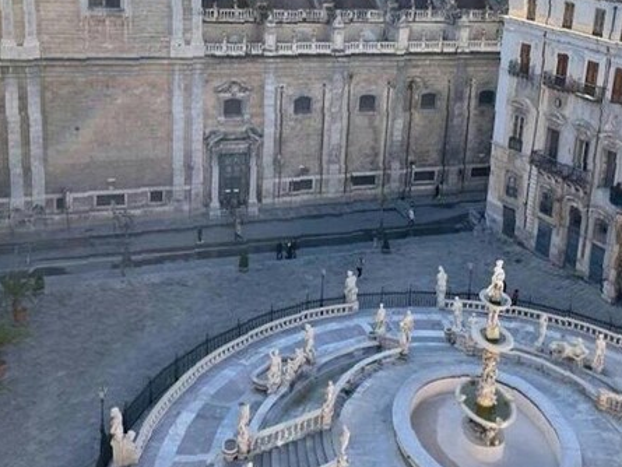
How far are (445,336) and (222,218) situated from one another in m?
19.5

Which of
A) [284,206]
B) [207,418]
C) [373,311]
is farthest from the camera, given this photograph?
[284,206]

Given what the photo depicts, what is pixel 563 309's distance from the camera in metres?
40.6

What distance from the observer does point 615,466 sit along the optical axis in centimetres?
2536

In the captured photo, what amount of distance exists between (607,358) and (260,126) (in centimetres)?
2459

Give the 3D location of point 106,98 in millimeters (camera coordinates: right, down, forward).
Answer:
(-10608, -7060, 47210)

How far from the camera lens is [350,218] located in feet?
169

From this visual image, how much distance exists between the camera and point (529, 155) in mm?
45924

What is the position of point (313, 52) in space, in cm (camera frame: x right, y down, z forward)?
(16, -1026, 5031)

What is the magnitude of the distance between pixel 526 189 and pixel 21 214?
26.2 m

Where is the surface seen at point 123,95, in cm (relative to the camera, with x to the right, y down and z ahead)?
(-980, -725, 4745)

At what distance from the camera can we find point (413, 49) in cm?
5246

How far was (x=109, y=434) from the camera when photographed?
2815 cm

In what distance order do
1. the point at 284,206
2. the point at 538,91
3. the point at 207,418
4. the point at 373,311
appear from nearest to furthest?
the point at 207,418 < the point at 373,311 < the point at 538,91 < the point at 284,206

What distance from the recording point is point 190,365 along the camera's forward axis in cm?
3408

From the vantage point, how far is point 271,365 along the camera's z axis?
29719mm

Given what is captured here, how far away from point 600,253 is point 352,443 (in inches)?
852

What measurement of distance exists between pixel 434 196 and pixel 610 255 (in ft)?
52.9

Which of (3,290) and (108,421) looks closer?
(108,421)

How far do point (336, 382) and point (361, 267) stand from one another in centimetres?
1585

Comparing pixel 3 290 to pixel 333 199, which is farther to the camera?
pixel 333 199

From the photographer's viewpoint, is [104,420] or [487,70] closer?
[104,420]

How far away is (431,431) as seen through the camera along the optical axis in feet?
87.5
